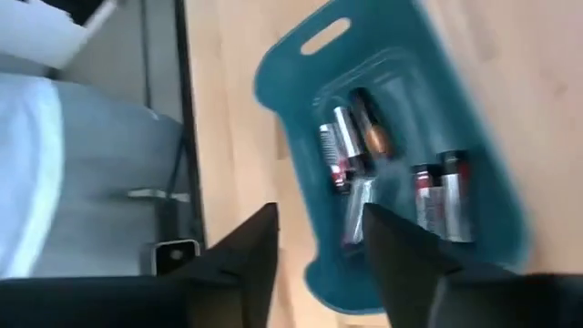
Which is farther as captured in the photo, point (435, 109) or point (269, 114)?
point (269, 114)

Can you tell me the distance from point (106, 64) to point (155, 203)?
2325 millimetres

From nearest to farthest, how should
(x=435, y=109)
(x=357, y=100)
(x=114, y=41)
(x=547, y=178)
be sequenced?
1. (x=547, y=178)
2. (x=435, y=109)
3. (x=357, y=100)
4. (x=114, y=41)

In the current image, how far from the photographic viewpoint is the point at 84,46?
7.940ft

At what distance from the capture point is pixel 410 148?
18.4cm

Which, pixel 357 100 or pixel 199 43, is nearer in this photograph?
pixel 357 100

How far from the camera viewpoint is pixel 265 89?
194mm

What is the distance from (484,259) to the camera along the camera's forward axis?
0.513 feet

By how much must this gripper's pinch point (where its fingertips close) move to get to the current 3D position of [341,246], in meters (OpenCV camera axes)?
(0.021, 0.036, 0.091)

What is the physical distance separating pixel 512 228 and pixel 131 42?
2.299 meters

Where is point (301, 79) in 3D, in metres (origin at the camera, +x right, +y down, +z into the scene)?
(0.005, -0.059, 0.206)

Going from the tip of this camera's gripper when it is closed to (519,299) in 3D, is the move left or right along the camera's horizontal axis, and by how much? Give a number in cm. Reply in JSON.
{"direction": "right", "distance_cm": 2.2}

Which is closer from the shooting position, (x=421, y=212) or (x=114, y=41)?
(x=421, y=212)

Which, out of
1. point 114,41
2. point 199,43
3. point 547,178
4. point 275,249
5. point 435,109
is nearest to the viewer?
point 275,249

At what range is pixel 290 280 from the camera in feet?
0.749

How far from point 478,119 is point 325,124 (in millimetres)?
96

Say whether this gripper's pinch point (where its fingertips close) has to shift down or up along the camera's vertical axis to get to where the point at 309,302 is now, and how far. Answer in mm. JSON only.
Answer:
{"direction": "down", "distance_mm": 83}

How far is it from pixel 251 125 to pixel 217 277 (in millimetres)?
219

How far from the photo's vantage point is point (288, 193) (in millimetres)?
237

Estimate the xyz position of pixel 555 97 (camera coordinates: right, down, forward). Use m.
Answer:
(0.131, -0.034, 0.148)

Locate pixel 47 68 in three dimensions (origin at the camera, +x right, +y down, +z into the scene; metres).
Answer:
(-2.218, -0.870, 2.644)

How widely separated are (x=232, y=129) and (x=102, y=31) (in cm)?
259.9

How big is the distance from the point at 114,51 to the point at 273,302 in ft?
7.872

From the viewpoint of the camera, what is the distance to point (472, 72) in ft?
0.557

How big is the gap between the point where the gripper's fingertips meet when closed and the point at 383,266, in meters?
0.030

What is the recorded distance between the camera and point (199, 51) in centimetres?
32.4

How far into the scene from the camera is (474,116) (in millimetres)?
166
